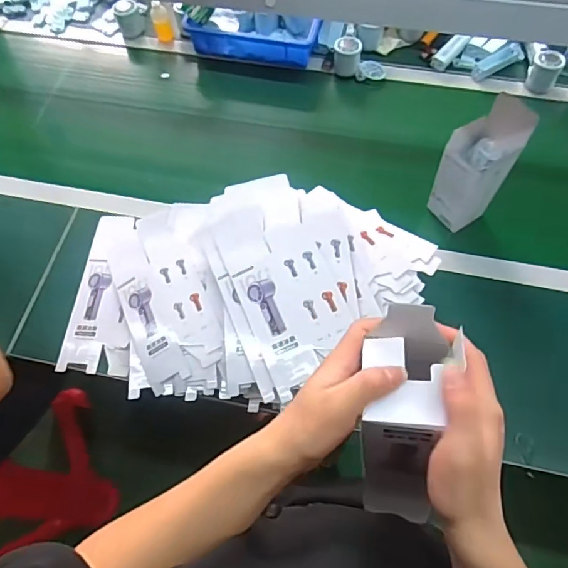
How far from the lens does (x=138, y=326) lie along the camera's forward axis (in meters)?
0.761

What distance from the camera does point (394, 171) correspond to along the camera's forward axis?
3.159 ft

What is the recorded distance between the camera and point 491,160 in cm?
71.0

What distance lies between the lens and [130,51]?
1.107 meters

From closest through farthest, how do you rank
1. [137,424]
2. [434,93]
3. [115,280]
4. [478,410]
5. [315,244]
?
[478,410] → [315,244] → [115,280] → [434,93] → [137,424]

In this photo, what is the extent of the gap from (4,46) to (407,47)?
897 mm

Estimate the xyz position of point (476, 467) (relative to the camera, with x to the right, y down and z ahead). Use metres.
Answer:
(0.128, 0.122, 0.317)

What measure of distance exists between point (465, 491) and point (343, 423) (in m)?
0.093

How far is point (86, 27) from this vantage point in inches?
43.69

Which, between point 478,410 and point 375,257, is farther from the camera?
point 375,257

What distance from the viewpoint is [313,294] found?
683mm

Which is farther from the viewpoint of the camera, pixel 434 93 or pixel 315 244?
pixel 434 93

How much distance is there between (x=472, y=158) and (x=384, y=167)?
0.247m

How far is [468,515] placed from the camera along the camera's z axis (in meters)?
0.329

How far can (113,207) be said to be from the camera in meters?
0.868

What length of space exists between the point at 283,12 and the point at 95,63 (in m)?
0.454

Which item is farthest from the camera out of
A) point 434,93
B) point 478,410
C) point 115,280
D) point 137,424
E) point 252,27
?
point 137,424

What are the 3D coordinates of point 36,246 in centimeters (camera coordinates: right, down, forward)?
(-58.8, -8.9, 113.4)

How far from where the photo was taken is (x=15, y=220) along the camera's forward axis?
1083mm

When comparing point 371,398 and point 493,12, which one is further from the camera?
point 493,12

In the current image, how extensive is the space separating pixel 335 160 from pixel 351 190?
74 mm

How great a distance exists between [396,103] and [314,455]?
30.89 inches

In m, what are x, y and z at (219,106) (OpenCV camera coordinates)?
(-0.146, -0.399, 1.075)
